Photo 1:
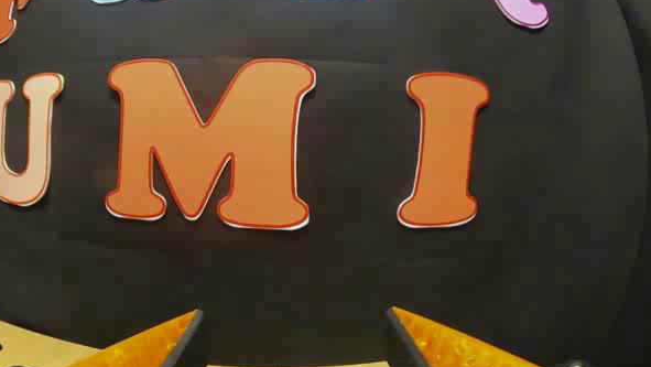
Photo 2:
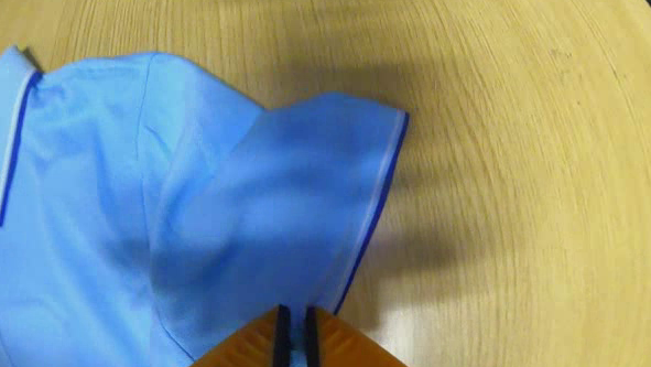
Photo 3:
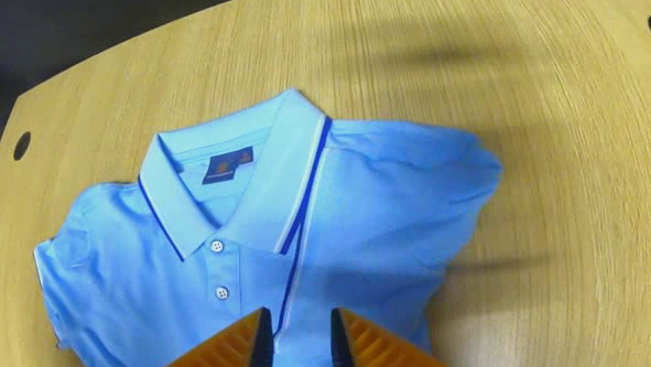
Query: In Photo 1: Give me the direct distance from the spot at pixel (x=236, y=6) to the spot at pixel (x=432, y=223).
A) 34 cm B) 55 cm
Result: B
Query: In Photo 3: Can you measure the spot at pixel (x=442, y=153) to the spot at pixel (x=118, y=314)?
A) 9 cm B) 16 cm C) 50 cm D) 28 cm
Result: D
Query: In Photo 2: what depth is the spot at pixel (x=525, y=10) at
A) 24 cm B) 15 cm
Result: B
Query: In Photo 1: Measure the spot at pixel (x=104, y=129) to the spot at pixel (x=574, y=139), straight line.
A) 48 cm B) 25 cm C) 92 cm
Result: C
